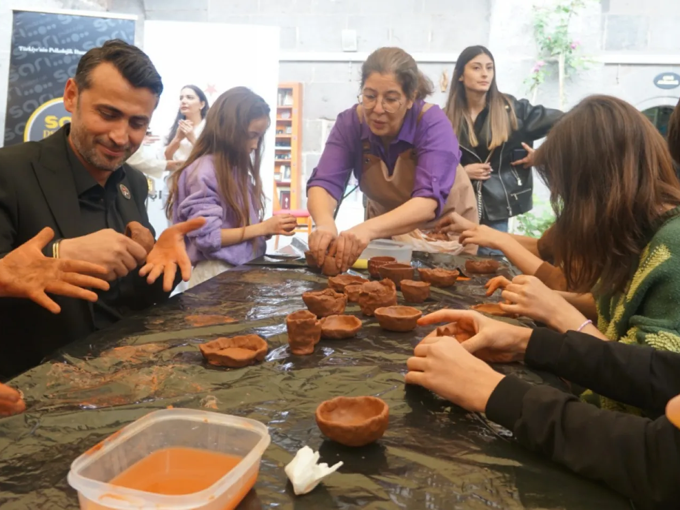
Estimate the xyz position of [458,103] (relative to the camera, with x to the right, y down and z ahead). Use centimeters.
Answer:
(95, -122, 464)

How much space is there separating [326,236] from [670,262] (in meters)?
1.63

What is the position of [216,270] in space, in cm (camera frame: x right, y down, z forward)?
(-78, 10, 366)

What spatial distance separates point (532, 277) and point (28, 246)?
1.65 m

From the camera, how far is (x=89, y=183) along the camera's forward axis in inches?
93.2

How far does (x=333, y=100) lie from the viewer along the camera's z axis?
23.9ft

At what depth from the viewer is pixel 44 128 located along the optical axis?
5485mm

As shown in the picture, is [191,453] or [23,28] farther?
[23,28]

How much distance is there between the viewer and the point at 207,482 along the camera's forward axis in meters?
1.03

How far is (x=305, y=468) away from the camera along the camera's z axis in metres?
1.01

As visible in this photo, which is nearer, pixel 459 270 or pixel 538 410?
pixel 538 410

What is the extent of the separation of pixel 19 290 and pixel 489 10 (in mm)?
6574

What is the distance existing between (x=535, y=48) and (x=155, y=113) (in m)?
4.30

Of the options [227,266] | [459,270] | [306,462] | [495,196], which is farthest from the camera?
[495,196]

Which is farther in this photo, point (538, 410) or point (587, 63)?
point (587, 63)

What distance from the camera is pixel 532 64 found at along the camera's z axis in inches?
261

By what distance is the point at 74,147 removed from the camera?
242cm

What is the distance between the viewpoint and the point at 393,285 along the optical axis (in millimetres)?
2372

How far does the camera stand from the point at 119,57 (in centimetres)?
234

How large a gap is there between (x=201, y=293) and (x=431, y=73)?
5371 mm

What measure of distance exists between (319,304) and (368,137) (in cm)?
183

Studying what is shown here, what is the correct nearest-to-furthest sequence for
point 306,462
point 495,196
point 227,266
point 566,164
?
point 306,462, point 566,164, point 227,266, point 495,196

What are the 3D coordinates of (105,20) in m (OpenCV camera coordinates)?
(-2.28, -2.29, 5.64)
